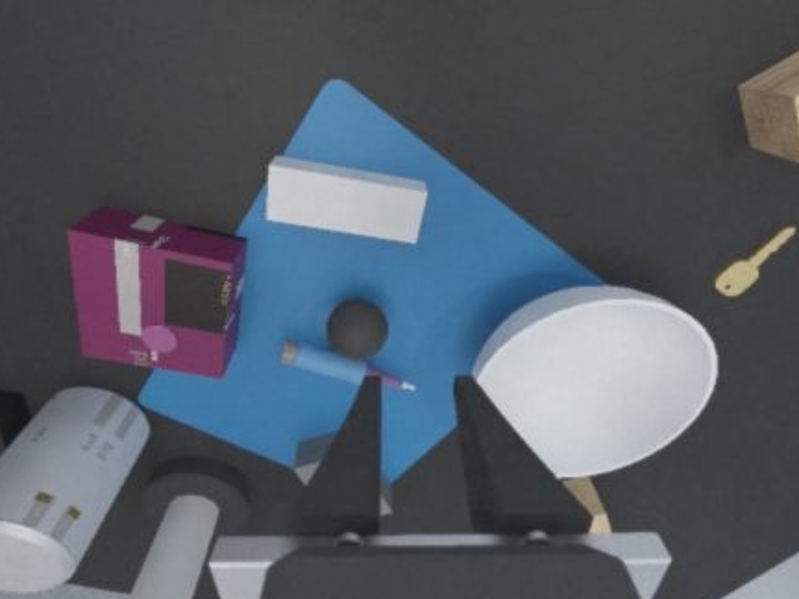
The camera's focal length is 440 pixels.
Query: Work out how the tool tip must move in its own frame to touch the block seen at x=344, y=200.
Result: Left: 1.3 in, then up: 1.0 in, then forward: 4.8 in
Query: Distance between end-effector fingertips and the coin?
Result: 7.3 in
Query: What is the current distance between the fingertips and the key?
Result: 10.5 in
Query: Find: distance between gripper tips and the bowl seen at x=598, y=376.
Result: 9.3 in
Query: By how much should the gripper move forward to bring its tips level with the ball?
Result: 4.3 in
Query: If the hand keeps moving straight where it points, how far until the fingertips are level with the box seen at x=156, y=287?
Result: 4.2 in
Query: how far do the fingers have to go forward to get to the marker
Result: 5.2 in
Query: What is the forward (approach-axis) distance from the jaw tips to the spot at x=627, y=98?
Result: 5.6 in
